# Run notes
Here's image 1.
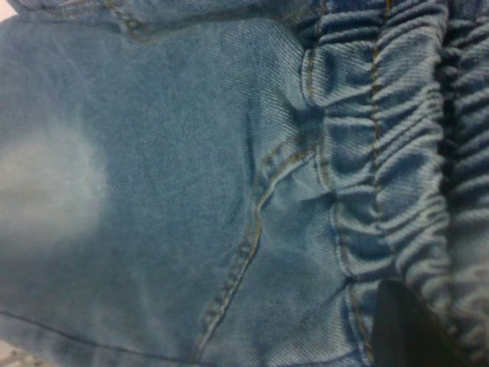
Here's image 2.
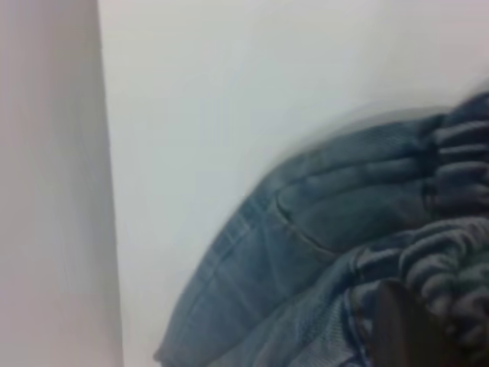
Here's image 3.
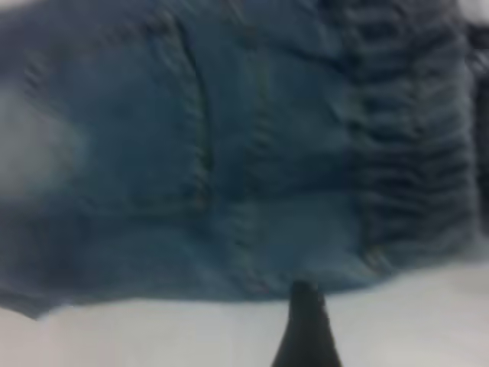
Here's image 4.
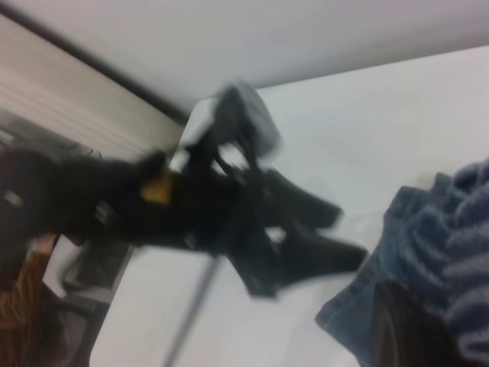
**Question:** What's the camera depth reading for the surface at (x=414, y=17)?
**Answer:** Measured from the camera, the surface at (x=414, y=17) is 53.2 cm away.

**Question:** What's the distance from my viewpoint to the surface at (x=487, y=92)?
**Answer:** Measured from the camera, the surface at (x=487, y=92) is 45.4 cm away.

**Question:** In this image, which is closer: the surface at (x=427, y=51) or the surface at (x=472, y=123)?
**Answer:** Weighing the surface at (x=427, y=51) against the surface at (x=472, y=123) for camera distance, the nearer is the surface at (x=472, y=123).

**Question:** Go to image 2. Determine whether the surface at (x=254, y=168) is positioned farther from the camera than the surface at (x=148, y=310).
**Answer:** no

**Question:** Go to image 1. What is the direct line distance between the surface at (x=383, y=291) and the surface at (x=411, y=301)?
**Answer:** Taking depth into account, the surface at (x=383, y=291) and the surface at (x=411, y=301) are 1.0 cm apart.

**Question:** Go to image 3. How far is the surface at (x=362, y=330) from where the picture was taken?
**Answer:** Relative to the camera, the surface at (x=362, y=330) sits at a depth of 26.0 cm.

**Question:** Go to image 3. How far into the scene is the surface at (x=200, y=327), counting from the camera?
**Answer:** The surface at (x=200, y=327) is at a depth of 28.9 cm.

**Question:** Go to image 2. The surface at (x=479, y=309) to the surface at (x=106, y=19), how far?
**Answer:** Measured point to point, the surface at (x=479, y=309) and the surface at (x=106, y=19) are 28.4 cm apart.

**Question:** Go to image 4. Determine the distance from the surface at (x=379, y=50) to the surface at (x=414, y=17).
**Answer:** The straight-line distance between the surface at (x=379, y=50) and the surface at (x=414, y=17) is 8.2 cm.

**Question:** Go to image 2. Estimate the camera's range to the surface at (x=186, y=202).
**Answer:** The z-distance from the camera to the surface at (x=186, y=202) is 34.8 cm.

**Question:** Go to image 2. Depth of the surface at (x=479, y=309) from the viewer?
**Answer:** The photo places the surface at (x=479, y=309) at a depth of 10.9 cm.

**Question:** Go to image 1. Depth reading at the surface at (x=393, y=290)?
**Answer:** The surface at (x=393, y=290) sits 11.5 cm from the camera.

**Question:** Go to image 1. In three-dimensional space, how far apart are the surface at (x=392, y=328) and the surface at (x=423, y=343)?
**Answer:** Taking depth into account, the surface at (x=392, y=328) and the surface at (x=423, y=343) are 1.1 cm apart.

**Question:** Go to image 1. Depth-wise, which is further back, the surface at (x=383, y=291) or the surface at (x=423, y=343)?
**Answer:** Seen from the camera, of the surface at (x=383, y=291) and the surface at (x=423, y=343) the further one is the surface at (x=383, y=291).

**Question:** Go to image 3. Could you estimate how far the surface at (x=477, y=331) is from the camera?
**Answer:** The surface at (x=477, y=331) sits 23.5 cm from the camera.

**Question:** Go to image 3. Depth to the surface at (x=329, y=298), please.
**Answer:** The surface at (x=329, y=298) is at a depth of 26.3 cm.

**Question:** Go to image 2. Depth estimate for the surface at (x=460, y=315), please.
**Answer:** From where the picture was taken, the surface at (x=460, y=315) is about 11.6 cm away.

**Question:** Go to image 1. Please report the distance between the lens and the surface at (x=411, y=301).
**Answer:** The distance from the camera to the surface at (x=411, y=301) is 10.9 cm.

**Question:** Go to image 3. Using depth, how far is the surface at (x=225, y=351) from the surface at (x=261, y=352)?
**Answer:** The estimated distance from the surface at (x=261, y=352) to the surface at (x=225, y=351) is 2.4 cm.

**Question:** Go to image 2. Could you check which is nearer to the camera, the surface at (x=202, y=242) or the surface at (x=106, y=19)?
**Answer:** Weighing the surface at (x=202, y=242) against the surface at (x=106, y=19) for camera distance, the nearer is the surface at (x=106, y=19).

